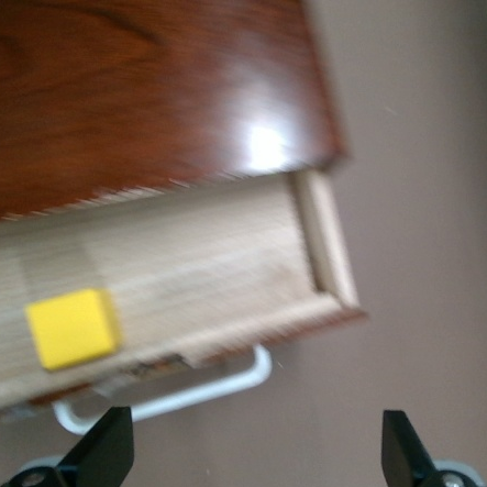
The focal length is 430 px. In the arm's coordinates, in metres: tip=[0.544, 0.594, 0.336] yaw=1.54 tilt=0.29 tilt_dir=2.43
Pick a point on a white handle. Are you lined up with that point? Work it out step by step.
White handle: at (239, 382)
Where the gripper would land: (225, 347)
Gap right in the picture ~ 0.007 m
Gap up in the picture ~ -0.019 m
Picture right, in the arm's axes = (cos(yaw), sin(yaw)) = (cos(1.54), sin(1.54)) = (0.031, 1.000)
Picture up, in the arm's axes = (-sin(yaw), cos(yaw)) = (-1.000, 0.031)
Move = gap right * picture right + gap up * picture up = 0.007 * (0.031, 1.000) + (-0.019) * (-1.000, 0.031) = (0.019, 0.006) m
Goal = tip + move = (0.544, 0.594) + (0.019, 0.006) = (0.563, 0.600) m
Length of the move = sqrt(0.019**2 + 0.006**2) = 0.01992 m
Lined up (within 0.02 m)? 0.01992 < 0.02, so yes
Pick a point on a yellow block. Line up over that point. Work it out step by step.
Yellow block: at (75, 329)
Where the gripper would land: (225, 347)
Gap right in the picture ~ -0.120 m
Gap up in the picture ~ 0.029 m
Picture right, in the arm's axes = (cos(yaw), sin(yaw)) = (cos(1.54), sin(1.54)) = (0.031, 1.000)
Picture up, in the arm's axes = (-sin(yaw), cos(yaw)) = (-1.000, 0.031)
Move = gap right * picture right + gap up * picture up = -0.120 * (0.031, 1.000) + 0.029 * (-1.000, 0.031) = (-0.033, -0.119) m
Goal = tip + move = (0.544, 0.594) + (-0.033, -0.119) = (0.511, 0.475) m
Length of the move = sqrt((-0.033)**2 + (-0.119)**2) = 0.123 m
Lined up to begin with (within 0.02 m)? 0.123 >= 0.02, so no
